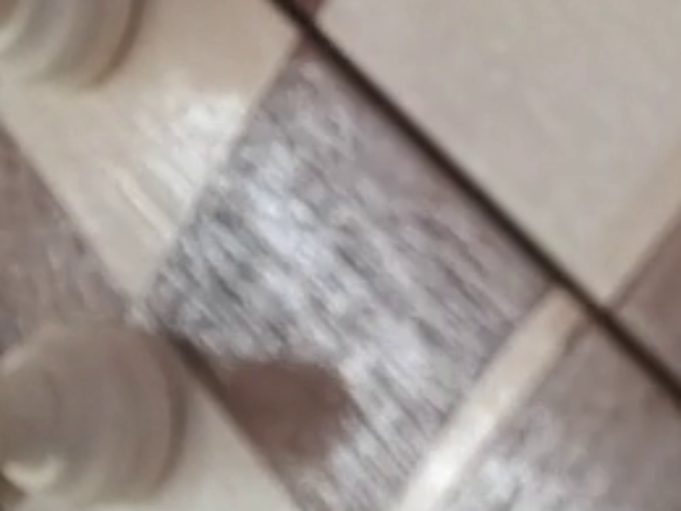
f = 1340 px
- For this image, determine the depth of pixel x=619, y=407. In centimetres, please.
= 10
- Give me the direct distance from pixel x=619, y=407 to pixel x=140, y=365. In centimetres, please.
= 5
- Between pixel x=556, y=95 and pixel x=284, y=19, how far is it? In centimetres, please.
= 3
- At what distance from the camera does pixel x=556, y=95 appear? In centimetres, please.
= 11
